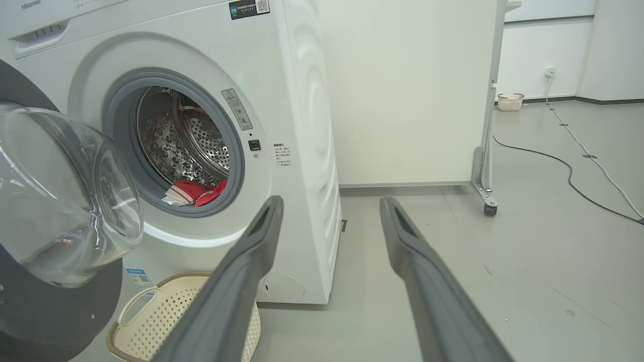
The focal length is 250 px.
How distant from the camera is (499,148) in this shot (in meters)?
1.623

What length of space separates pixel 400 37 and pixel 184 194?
869 millimetres

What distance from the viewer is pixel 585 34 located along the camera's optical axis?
6.872ft

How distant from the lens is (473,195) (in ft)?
3.793

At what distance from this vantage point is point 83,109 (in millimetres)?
531

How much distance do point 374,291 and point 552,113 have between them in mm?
2549

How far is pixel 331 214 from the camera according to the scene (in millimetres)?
808

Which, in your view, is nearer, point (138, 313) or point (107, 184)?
point (107, 184)

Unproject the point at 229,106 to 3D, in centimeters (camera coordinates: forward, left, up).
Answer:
(47.7, 17.4, 17.6)

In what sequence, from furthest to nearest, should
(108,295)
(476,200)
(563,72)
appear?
1. (563,72)
2. (476,200)
3. (108,295)

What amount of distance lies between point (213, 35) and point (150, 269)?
2.120 ft

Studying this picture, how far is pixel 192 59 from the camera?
440mm

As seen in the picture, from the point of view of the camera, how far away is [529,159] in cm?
143.1

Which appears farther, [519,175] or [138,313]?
[519,175]

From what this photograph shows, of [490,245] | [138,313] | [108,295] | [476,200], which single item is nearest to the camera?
[108,295]

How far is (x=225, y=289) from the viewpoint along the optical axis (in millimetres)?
72

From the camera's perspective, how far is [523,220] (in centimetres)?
95.1

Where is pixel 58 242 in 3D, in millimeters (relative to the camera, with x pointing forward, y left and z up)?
(341, 371, -60)

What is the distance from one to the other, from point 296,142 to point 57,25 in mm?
514

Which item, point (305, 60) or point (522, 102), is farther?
point (522, 102)

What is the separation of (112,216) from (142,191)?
0.207m

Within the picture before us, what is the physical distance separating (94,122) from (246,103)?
1.211 feet

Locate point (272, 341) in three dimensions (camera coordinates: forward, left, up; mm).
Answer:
(640, 126, -363)
